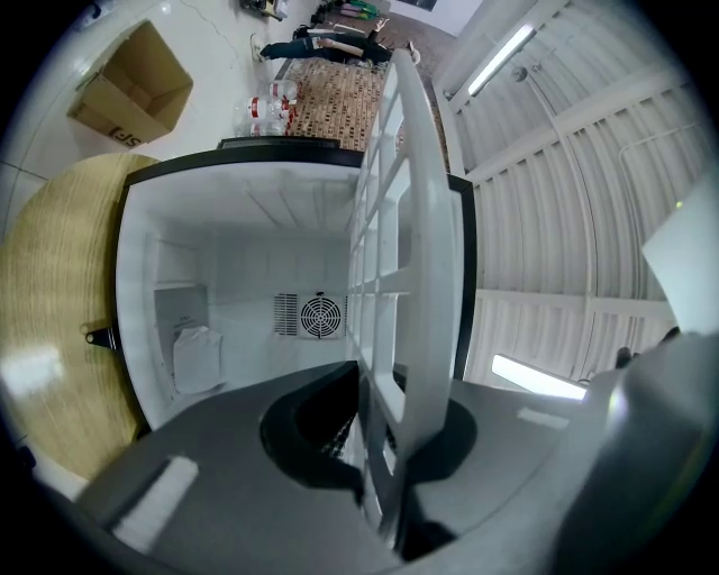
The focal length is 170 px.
### Point to a fan grille.
(319, 317)

